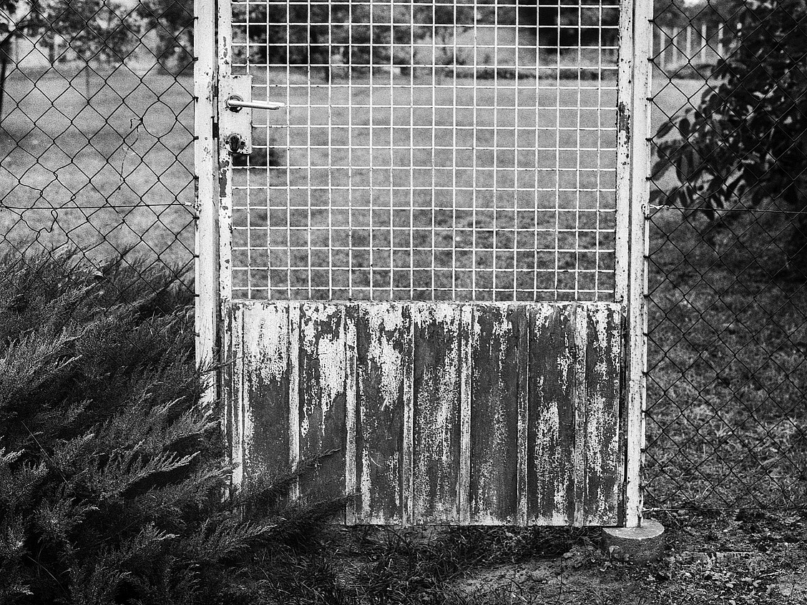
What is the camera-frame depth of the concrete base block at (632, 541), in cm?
297.3
